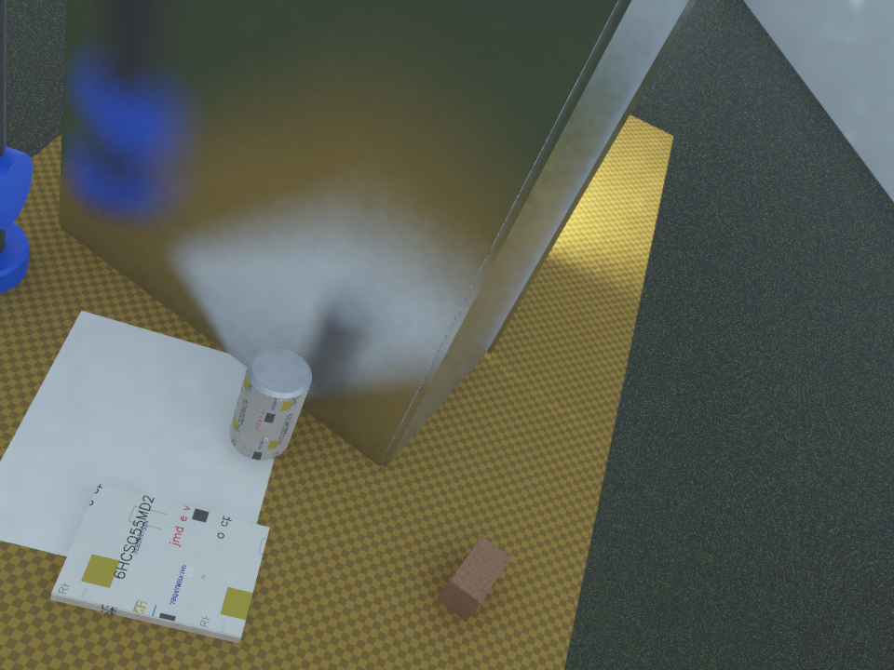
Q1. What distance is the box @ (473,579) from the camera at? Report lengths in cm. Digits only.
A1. 92.2

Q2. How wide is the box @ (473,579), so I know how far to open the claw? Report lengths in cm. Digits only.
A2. 3.8

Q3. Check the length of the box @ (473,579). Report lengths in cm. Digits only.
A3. 7.9

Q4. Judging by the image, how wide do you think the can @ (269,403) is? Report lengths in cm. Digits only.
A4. 6.3

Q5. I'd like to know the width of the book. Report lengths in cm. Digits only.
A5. 12.0

